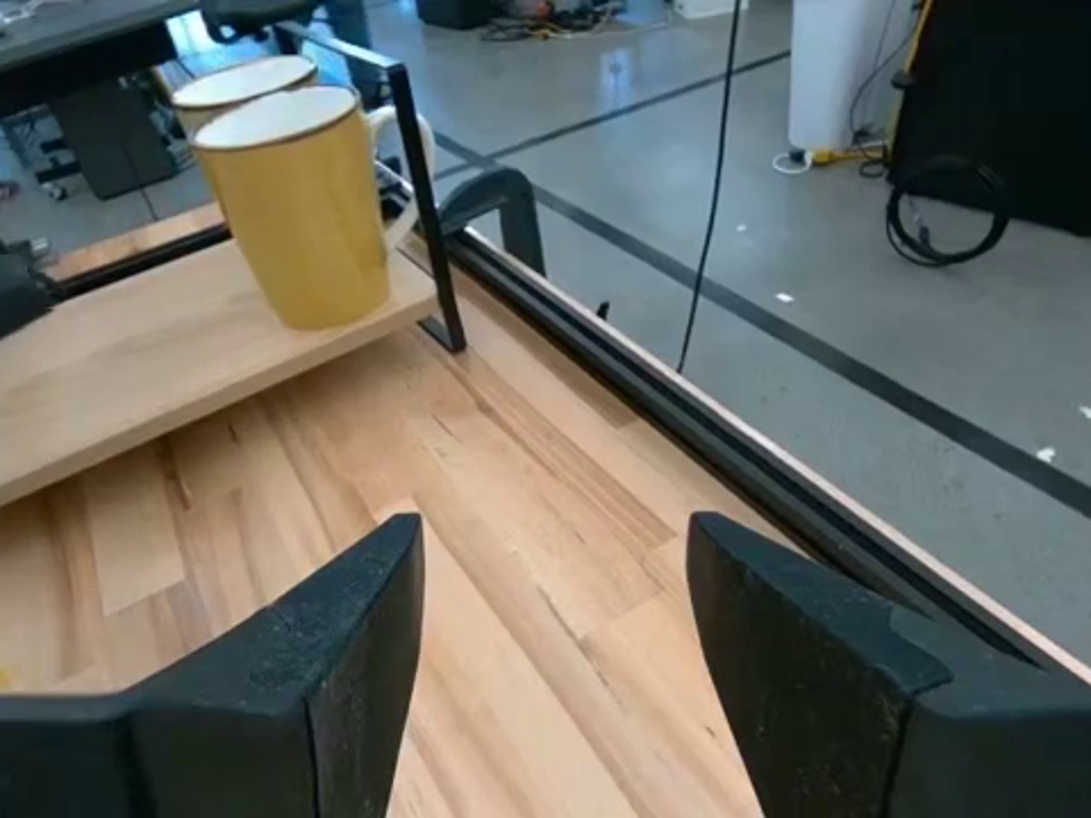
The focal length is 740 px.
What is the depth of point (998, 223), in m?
1.852
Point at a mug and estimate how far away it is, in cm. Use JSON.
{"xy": [285, 148], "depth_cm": 37.6}
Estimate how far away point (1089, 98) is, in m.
1.793
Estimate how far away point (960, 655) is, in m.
0.064
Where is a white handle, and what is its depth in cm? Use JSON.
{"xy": [380, 117], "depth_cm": 41.3}
